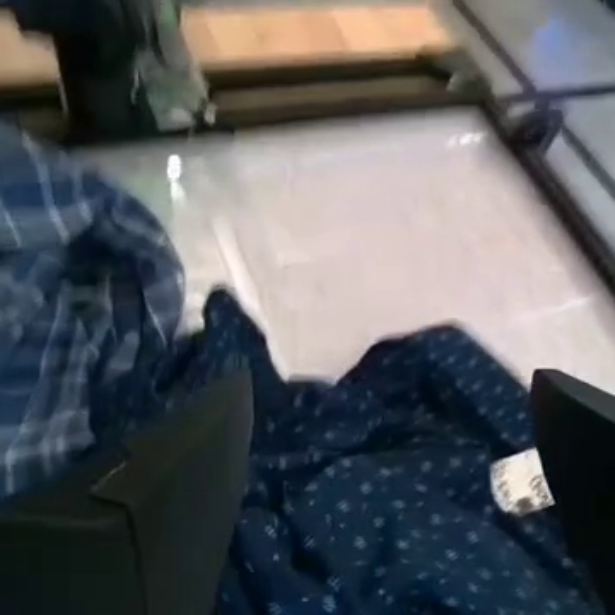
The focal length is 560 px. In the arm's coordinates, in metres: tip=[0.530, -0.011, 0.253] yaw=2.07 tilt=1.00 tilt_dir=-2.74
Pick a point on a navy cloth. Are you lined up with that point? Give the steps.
Navy cloth: pixel (374, 532)
Spot straight below the gripper: (305, 582)
Gap right in the image ≈ 0.037 m
Gap up in the image ≈ 0.031 m
Image right, in the arm's axes = (cos(yaw), sin(yaw)) = (cos(2.07), sin(2.07)) = (-0.479, 0.878)
Image up, in the arm's axes = (-sin(yaw), cos(yaw)) = (-0.878, -0.479)
Move = gap right × image right + gap up × image up = 0.037 × (-0.479, 0.878) + 0.031 × (-0.878, -0.479) = (-0.045, 0.018) m
Target = tip + move = (0.530, -0.011) + (-0.045, 0.018) = (0.485, 0.007) m
Distance to move = √((-0.045)² + 0.018²) = 0.048 m
Lined up (within 0.02 m)? 0.048 ≥ 0.02, so no
